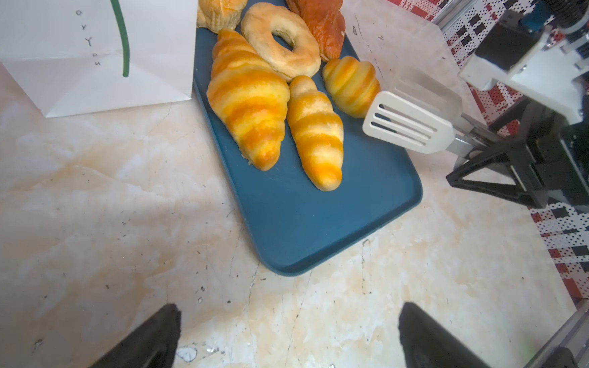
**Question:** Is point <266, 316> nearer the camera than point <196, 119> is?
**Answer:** Yes.

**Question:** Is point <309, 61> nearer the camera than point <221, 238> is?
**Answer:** No.

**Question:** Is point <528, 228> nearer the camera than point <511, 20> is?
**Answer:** No.

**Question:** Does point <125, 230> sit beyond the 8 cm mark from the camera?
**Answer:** Yes.

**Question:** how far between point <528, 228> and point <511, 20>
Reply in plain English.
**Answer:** The estimated distance from point <511, 20> to point <528, 228> is 47.5 cm.

